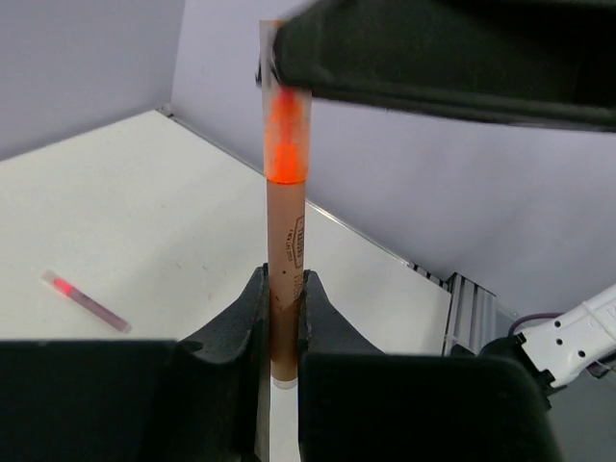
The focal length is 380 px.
1. Which of the two, the orange pen at (x=287, y=250) or the spot at (x=170, y=163), is further from the camera? Return JSON.
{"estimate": "spot at (x=170, y=163)"}
2. Estimate how far the spot at (x=593, y=276) lies from the orange pen at (x=287, y=250) in the physical scene. [mm] Return JSON.
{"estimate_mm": 754}
3. distance camera the spot at (x=593, y=276)
[mm] Return JSON.
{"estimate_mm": 659}
4. Find the depth of the spot at (x=439, y=264). [mm] Return JSON.
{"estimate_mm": 766}
